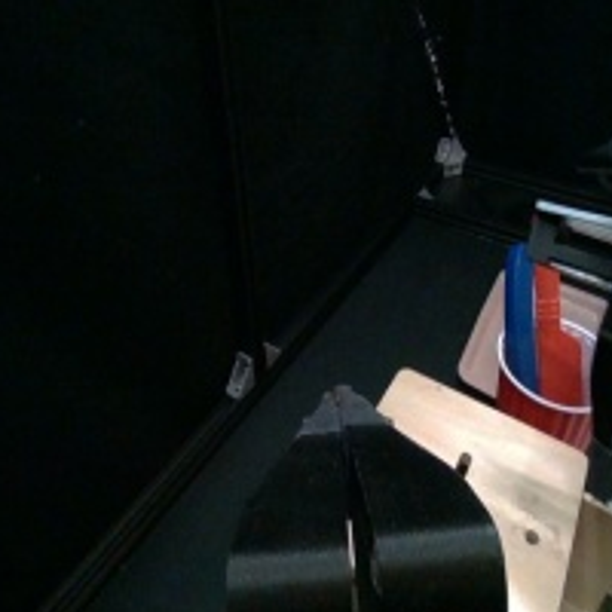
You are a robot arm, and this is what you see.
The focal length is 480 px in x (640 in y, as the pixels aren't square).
distant one of point (209, 414), point (139, 295): point (209, 414)
depth reading for point (179, 322) (centimeters): 43.2
z offset point (436, 350) from point (133, 524) (centimeters): 14.2
distance between point (436, 350) and point (209, 414) (centimeters): 26.1
depth at point (252, 206) (centimeters): 48.3
depth to point (114, 319) (centimeters): 37.7
